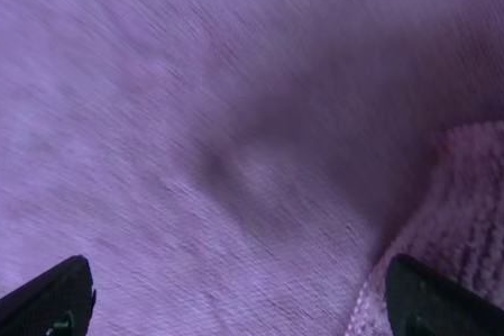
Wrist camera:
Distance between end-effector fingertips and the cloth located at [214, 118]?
I'd put it at 2.3 in.

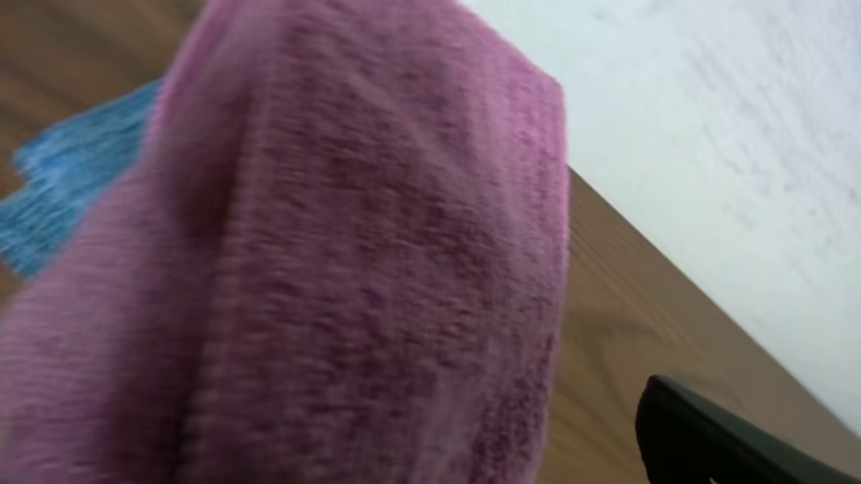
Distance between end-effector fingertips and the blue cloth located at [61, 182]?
I'd put it at 5.2 in.

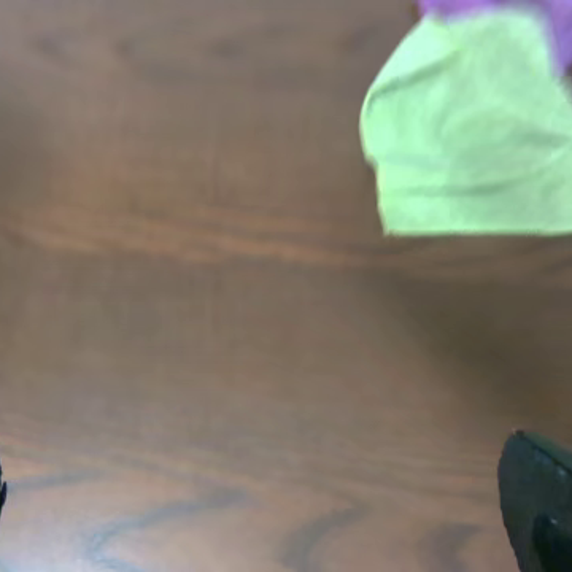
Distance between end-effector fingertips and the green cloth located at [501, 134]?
I'd put it at 16.7 in.

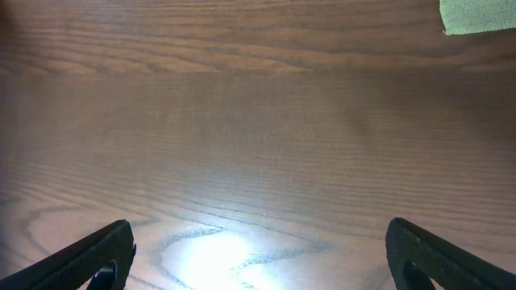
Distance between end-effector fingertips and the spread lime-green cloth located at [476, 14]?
I'd put it at 11.8 in.

